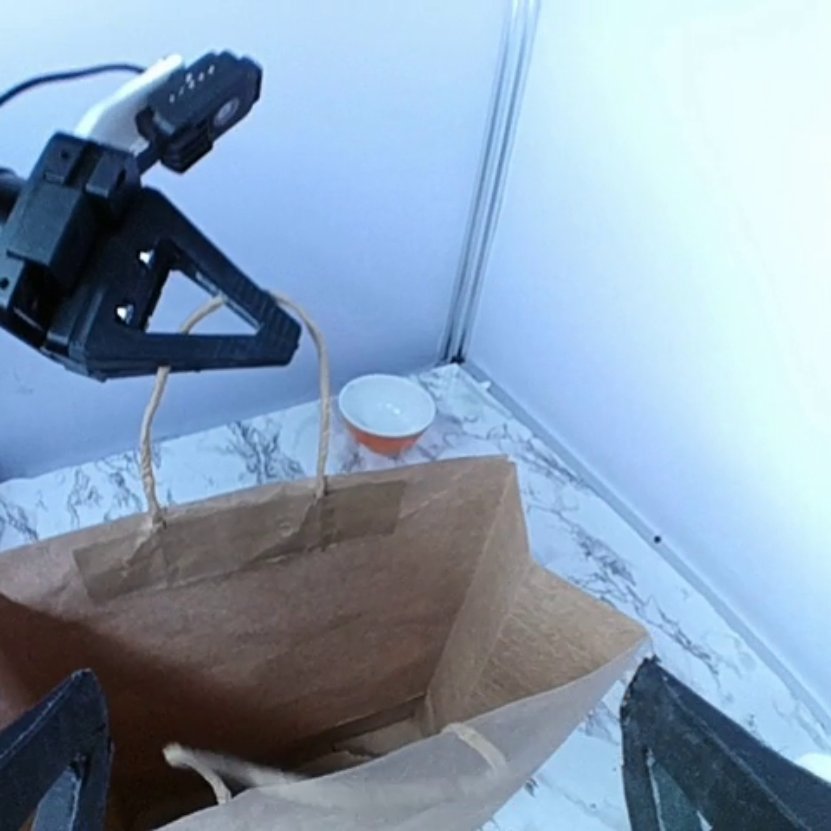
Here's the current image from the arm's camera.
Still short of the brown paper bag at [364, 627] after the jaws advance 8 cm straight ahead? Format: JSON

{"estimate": true}

